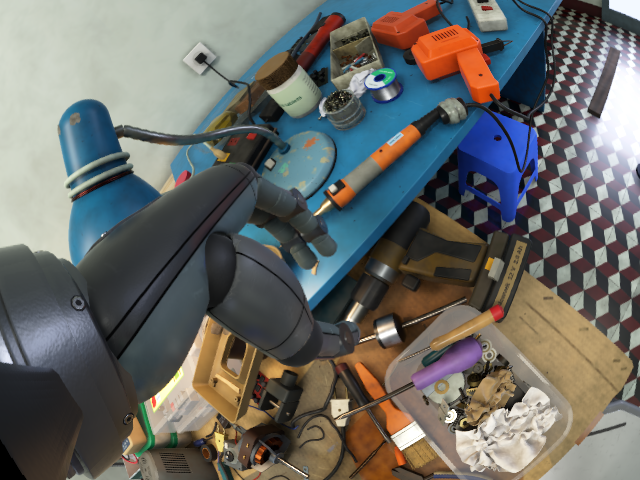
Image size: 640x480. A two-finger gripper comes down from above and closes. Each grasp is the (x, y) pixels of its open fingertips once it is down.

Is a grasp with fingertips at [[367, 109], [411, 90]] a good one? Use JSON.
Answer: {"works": false, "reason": "slips"}

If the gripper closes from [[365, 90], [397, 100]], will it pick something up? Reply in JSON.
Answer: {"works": true}

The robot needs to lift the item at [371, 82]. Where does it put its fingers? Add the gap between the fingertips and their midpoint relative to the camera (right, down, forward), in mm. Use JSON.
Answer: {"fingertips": [[365, 99], [406, 80]], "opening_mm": 76, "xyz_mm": [105, -239, 382]}

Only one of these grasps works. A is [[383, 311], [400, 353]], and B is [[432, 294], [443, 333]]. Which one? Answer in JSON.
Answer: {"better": "A", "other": "blocked"}

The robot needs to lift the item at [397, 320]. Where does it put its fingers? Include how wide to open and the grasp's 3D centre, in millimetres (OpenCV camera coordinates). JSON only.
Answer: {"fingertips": [[421, 309], [427, 330]], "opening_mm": 30, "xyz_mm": [135, 103, 325]}

